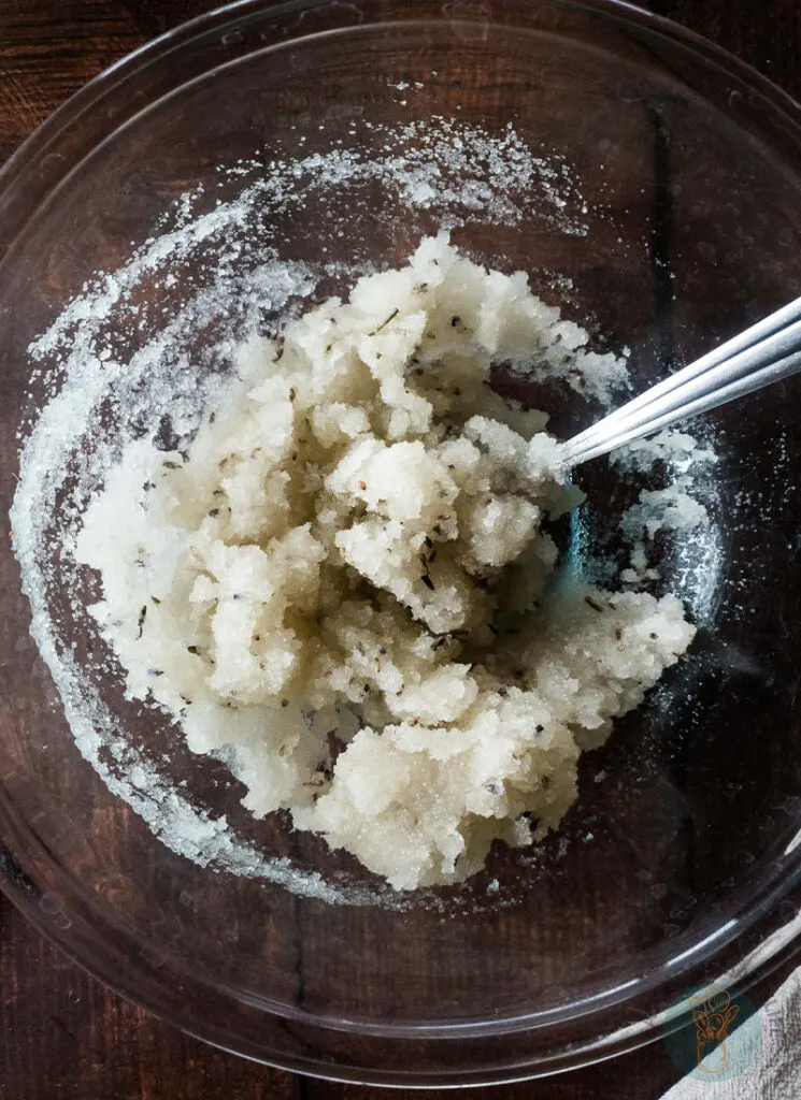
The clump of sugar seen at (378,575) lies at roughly 31.3 cm from the camera.
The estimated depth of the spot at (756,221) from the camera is 33.9 cm.
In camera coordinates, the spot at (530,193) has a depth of 34.4 cm.
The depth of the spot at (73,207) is 33.9 cm.
